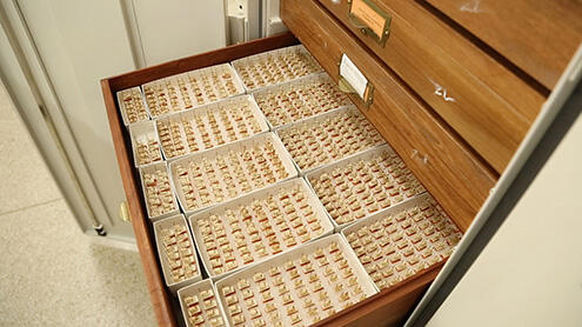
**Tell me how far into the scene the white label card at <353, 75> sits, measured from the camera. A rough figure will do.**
about 70 centimetres

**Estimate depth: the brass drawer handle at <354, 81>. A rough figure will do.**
about 70 centimetres

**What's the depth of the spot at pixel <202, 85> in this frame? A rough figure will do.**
about 85 centimetres

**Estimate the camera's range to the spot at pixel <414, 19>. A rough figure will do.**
about 57 centimetres

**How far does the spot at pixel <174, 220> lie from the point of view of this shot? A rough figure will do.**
about 67 centimetres

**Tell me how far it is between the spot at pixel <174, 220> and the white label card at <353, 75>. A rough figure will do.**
about 30 centimetres

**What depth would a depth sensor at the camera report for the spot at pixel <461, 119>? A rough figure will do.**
about 55 centimetres

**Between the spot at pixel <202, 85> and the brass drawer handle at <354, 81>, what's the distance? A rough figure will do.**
about 27 centimetres

